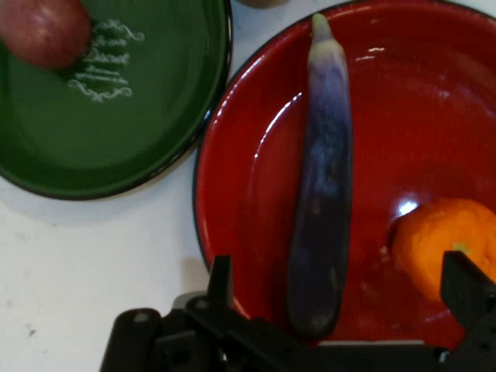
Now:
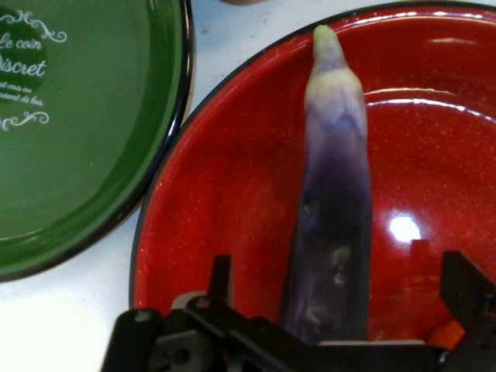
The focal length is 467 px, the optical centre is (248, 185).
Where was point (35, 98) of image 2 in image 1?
[121, 78]
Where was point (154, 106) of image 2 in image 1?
[206, 77]
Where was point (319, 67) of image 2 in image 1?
[316, 39]
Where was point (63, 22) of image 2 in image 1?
[142, 25]
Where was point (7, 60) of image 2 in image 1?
[102, 54]
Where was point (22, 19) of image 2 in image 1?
[112, 25]
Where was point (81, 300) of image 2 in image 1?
[155, 218]
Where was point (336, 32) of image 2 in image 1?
[327, 18]
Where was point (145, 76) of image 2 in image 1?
[198, 59]
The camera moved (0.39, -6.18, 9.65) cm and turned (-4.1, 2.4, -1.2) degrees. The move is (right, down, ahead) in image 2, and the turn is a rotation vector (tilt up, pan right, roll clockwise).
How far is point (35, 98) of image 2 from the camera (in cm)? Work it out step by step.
Same point in image 1: (121, 78)
Lens distortion: small
Corrected for the turn = (121, 78) rotated by (4.1, -2.4, 1.2) degrees = (100, 38)
Disparity in x = 100 - 35 = 65 px
Pixels from centre = 100 - 248 = -148 px
Depth = (focal length * move right - pixels from centre * move ahead) / disparity = (467 * 0.39 - (-148) * 9.65) / 65 = (182.13 - (-1428.2)) / 65 = 1610.33 / 65 = 24.8 cm
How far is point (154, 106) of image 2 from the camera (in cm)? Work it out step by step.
Same point in image 1: (206, 77)
Lens distortion: small
Corrected for the turn = (206, 77) rotated by (4.1, -2.4, 1.2) degrees = (188, 39)
Disparity in y = 39 - 106 = -67 px
Pixels from centre = 39 - 185 = -146 px
Depth = (focal length * move down - pixels from centre * move ahead) / disparity = (467 * (-6.18) - (-146) * 9.65) / (-67) = (-2886.06 - (-1408.9)) / (-67) = -1477.16 / (-67) = 22.0 cm
